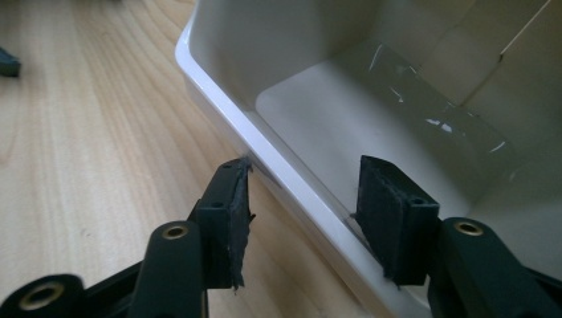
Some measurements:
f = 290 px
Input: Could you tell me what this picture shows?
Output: A black two-fingered gripper reaches over the rim of a pale plastic bin on a light wood-grain surface.
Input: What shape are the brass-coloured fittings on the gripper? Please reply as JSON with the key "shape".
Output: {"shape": "round"}
Input: how far away is the spot at pixel (x=544, y=111) from the camera in this shot
(in cm)
Output: 17 centimeters
Input: depth of the spot at pixel (x=77, y=247)
(in cm)
Output: 13 centimeters
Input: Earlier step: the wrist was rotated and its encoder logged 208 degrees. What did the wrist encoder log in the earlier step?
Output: 208 degrees
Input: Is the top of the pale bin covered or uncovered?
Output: Uncovered
Input: Find the real distance, not the image one, between the empty box @ (x=345, y=105) and the spot at pixel (x=297, y=13). (in cm)
Output: 6 centimeters
Input: Depth estimate for the empty box @ (x=345, y=105), please. (in cm)
Output: 19 centimeters
